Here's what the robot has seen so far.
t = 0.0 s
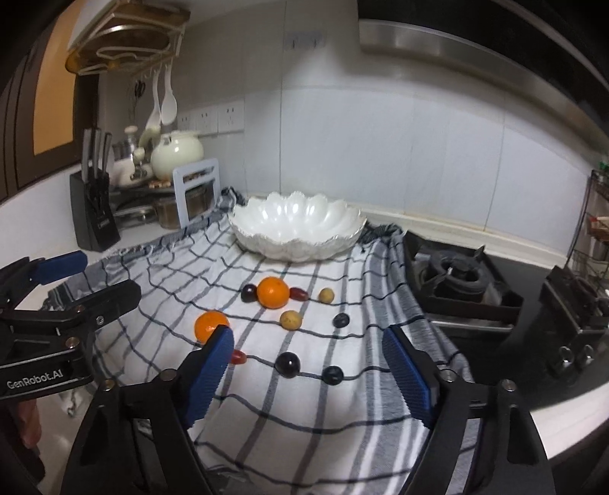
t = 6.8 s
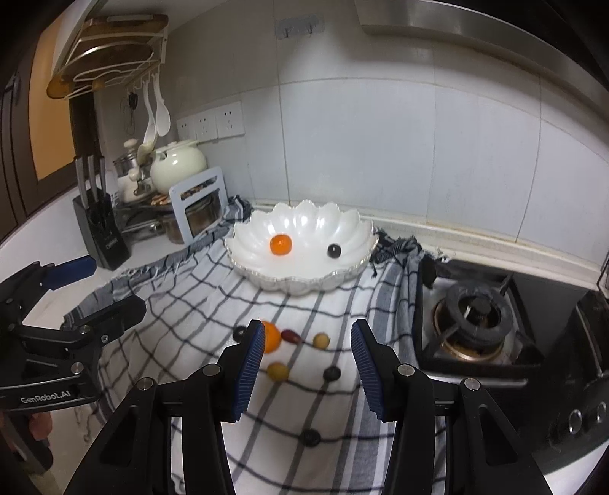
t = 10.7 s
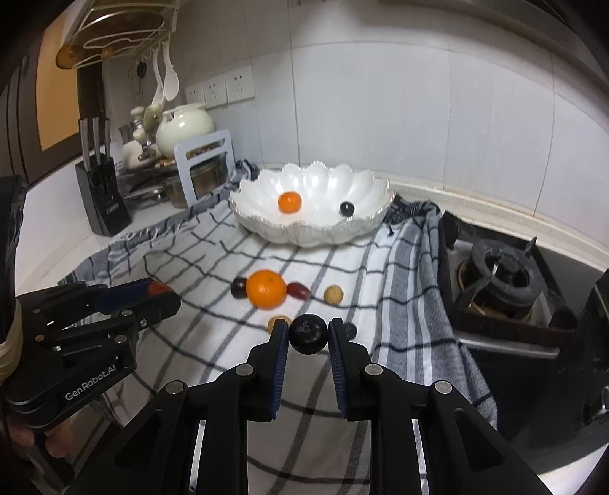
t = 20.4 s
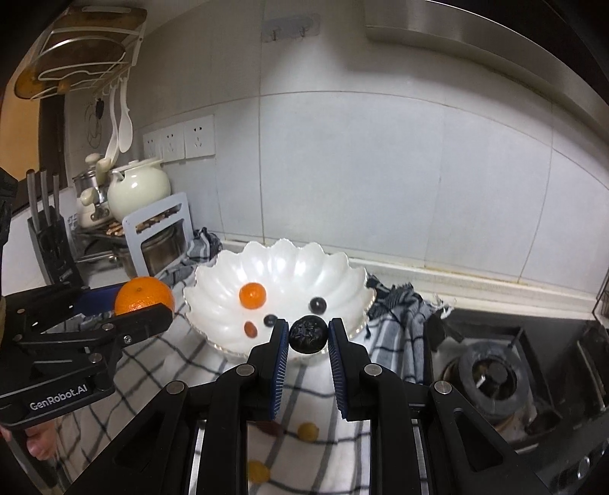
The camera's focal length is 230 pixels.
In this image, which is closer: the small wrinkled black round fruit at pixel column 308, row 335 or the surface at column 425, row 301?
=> The small wrinkled black round fruit at pixel column 308, row 335
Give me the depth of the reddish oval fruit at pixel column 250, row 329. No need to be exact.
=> 13 inches
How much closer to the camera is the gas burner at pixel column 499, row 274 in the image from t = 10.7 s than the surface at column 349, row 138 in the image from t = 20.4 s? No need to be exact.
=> 5 inches
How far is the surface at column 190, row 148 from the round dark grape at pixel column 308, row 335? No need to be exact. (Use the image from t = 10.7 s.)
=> 19 inches
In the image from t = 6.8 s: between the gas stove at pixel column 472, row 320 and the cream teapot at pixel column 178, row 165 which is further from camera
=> The cream teapot
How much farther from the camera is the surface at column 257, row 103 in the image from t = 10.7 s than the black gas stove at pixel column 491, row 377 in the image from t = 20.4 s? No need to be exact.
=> 11 inches
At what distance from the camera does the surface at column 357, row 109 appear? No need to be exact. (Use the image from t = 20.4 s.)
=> 13 inches
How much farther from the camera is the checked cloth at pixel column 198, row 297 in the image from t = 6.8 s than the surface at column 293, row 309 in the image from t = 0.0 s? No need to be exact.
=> 3 inches
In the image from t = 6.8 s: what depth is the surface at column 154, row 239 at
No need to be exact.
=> 24 inches
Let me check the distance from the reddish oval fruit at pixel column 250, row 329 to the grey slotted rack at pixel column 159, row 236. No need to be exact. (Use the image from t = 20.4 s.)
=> 12 inches
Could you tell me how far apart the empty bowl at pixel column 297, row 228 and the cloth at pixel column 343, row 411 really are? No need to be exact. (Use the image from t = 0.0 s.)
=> 17 inches
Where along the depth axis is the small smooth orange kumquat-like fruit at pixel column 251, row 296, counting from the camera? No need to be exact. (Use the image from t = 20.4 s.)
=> 14 inches
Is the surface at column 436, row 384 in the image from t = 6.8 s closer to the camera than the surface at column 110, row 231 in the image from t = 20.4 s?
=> Yep
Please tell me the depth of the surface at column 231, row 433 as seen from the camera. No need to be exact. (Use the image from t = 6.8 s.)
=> 8 inches
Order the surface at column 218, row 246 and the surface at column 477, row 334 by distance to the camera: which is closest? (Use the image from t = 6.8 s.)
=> The surface at column 477, row 334
